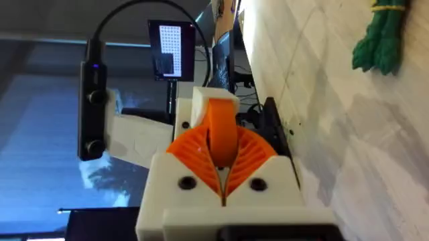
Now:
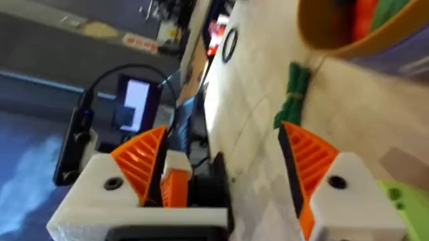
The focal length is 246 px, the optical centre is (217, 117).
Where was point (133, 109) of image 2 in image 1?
[171, 55]
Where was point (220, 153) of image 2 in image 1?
[270, 98]
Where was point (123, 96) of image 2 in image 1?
[158, 43]
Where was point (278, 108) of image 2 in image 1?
[353, 30]
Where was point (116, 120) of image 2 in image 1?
[157, 68]
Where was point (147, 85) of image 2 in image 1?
[179, 28]
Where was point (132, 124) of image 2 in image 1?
[173, 71]
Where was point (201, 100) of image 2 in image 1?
[238, 34]
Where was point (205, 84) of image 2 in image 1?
[240, 12]
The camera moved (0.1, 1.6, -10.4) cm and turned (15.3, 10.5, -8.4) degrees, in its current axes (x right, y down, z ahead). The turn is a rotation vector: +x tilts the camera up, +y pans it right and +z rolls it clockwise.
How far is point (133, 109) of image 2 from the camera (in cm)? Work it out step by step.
Match in image 1: (171, 55)
Lens distortion: small
With the camera's turn undone = (171, 55) rotated by (-15.3, -10.5, 8.4) degrees = (130, 111)
Parallax in x = 130 - 133 = -3 px, too small to triangulate
Estimated depth ≈ 204.5 cm
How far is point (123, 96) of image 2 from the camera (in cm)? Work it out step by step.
Match in image 1: (158, 43)
Lens distortion: small
With the camera's turn undone = (158, 43) rotated by (-15.3, -10.5, 8.4) degrees = (119, 97)
Parallax in x = 119 - 123 = -4 px, too small to triangulate
Estimated depth ≈ 197.5 cm
